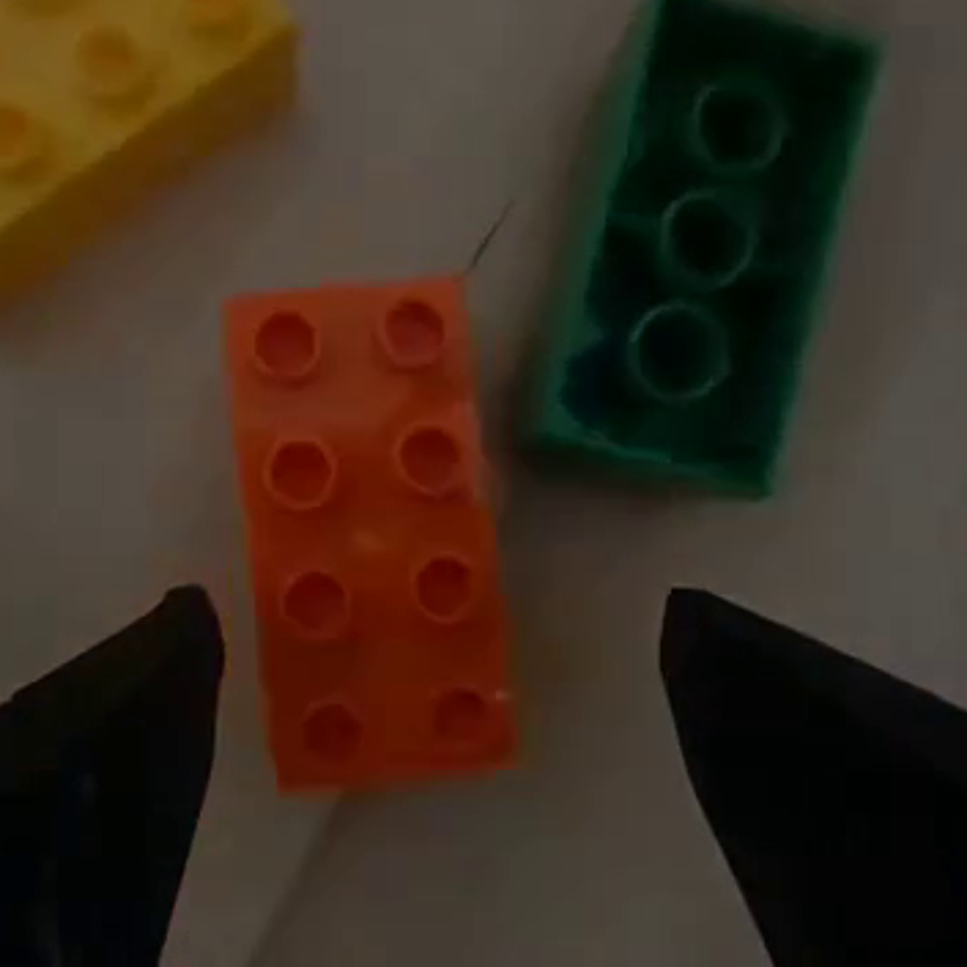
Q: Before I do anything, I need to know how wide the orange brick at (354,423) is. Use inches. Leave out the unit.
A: 1.2
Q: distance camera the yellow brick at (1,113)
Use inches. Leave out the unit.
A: 4.4
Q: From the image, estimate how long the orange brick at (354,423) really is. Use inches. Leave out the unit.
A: 2.5
